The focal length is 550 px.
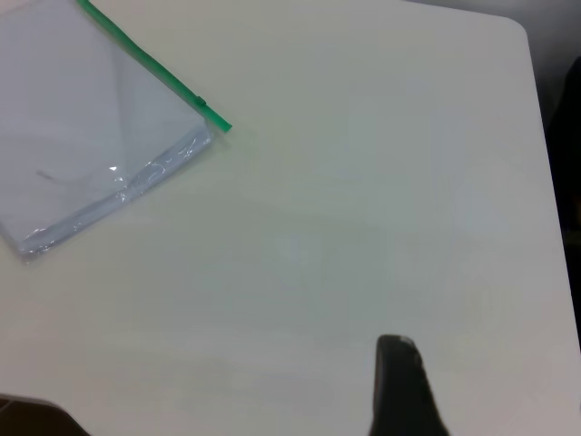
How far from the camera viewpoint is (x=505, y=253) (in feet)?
1.740

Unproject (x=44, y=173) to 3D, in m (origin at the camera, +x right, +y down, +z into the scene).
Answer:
(-0.234, -0.048, 0.540)

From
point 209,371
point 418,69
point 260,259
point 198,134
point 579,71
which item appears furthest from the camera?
point 579,71

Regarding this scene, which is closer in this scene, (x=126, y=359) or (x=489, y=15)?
(x=126, y=359)

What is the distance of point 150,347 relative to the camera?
46.1 cm

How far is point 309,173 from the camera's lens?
562 millimetres

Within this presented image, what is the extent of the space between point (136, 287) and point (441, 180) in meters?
0.318

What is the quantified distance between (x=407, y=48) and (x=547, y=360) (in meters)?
0.383

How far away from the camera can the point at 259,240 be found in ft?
1.703

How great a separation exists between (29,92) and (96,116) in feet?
0.261

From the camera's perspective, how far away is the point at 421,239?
53.2 centimetres

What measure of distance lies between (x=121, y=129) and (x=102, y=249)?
0.139 m

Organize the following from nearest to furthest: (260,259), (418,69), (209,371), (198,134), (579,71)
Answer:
(209,371), (260,259), (198,134), (418,69), (579,71)

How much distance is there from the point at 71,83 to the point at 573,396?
0.571 meters

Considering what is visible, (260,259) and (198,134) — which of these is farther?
(198,134)

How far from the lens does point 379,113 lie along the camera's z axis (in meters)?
0.608

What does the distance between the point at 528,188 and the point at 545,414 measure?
0.227 meters

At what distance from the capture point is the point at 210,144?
571 millimetres

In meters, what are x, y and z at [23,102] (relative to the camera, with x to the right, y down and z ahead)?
(-0.274, -0.126, 0.581)

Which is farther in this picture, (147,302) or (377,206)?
(377,206)

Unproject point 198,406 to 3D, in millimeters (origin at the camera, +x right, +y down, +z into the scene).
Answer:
(-69, 146, 440)

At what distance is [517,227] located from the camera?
21.51 inches

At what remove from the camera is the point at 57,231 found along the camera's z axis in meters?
0.509
